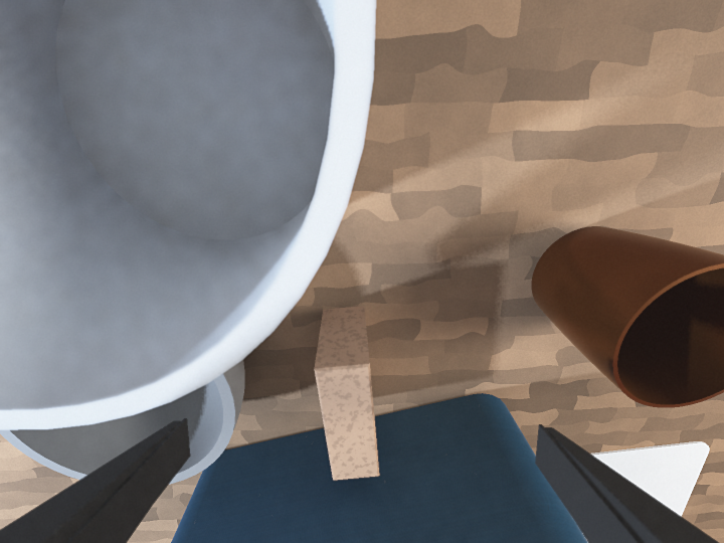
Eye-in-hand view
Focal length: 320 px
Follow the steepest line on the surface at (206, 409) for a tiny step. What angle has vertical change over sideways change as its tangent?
61 deg.
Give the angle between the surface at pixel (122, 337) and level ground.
89 deg.
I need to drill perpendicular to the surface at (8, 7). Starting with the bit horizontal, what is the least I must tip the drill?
1 deg.
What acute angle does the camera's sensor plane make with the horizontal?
22 deg.
